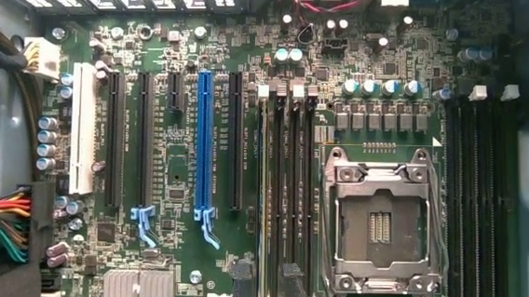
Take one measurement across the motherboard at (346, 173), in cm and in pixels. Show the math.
Actual size ≈ 31.7 cm
Edges: (46, 176), (514, 172)
Size in the image = √((514 − 46)² + (176 − 172)²) = 468 px
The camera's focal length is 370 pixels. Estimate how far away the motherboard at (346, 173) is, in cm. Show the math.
Distance = focal length × actual size ÷ size in the image = 370 × 31.7 ÷ 468 = 25.1 cm
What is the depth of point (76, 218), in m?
0.250
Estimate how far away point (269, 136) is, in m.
0.247
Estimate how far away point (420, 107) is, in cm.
24.6
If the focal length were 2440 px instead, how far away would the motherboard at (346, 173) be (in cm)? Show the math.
Distance = focal length × actual size ÷ size in the image = 2440 × 31.7 ÷ 468 = 165.3 cm
